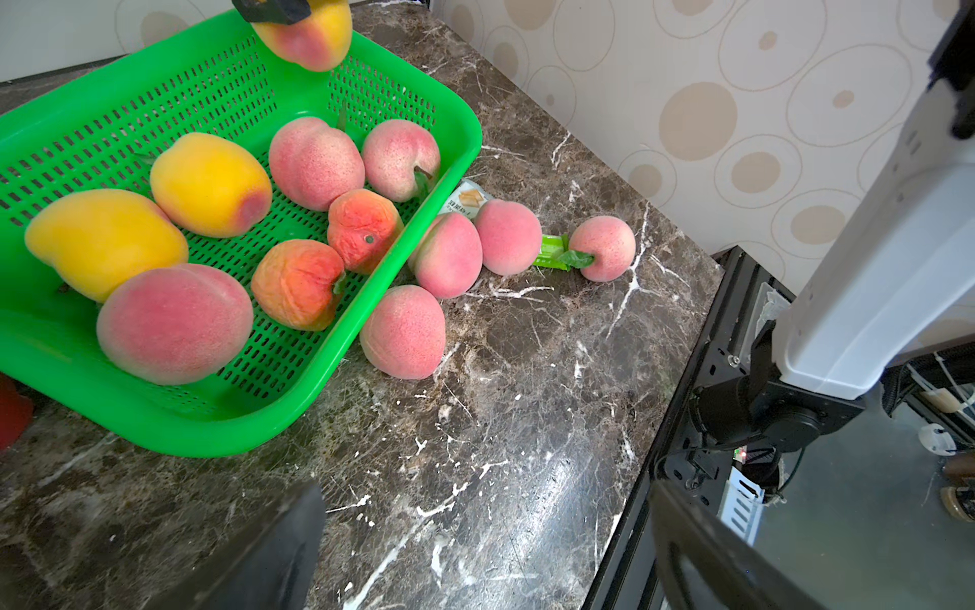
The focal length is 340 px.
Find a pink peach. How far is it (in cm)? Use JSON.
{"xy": [313, 157], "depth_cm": 30.6}
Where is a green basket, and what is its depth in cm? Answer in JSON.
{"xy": [208, 81], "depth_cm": 31.8}
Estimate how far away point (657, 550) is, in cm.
9.2
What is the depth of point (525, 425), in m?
0.344
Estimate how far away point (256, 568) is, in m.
0.068
